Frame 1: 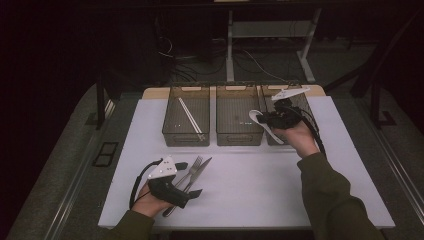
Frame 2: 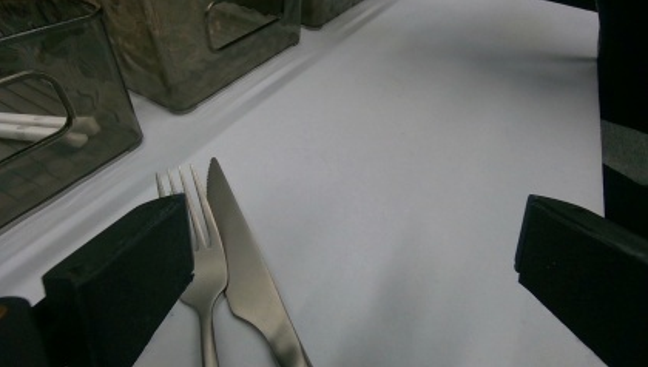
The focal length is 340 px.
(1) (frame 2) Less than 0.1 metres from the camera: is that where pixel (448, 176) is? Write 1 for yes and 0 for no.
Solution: 0
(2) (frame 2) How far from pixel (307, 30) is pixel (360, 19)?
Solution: 0.07 metres
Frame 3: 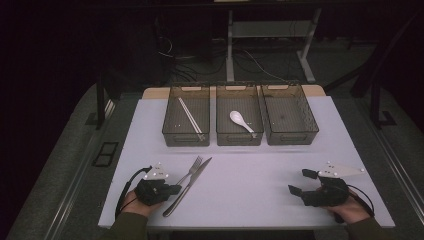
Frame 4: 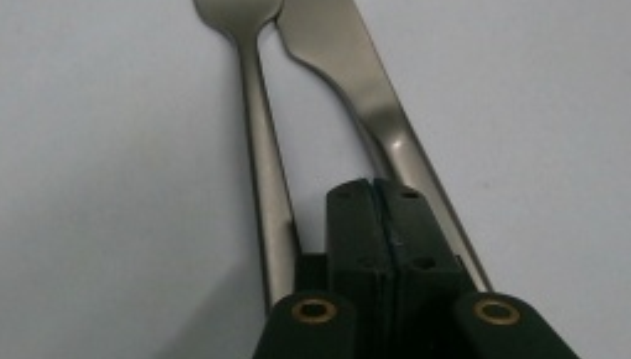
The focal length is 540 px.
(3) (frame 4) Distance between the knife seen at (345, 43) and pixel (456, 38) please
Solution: 0.03 metres
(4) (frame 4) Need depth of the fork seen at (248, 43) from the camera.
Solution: 0.13 metres
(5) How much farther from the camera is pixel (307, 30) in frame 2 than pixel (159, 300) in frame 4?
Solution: 0.23 metres
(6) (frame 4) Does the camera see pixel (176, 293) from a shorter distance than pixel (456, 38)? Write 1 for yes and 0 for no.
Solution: 1
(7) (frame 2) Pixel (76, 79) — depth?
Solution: 0.15 metres
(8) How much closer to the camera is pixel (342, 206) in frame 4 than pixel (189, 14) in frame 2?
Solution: 0.10 metres
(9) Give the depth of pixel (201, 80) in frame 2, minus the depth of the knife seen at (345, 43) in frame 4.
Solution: 0.09 metres
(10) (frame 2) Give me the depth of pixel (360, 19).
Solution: 0.36 metres
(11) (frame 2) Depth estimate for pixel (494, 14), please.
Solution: 0.41 metres
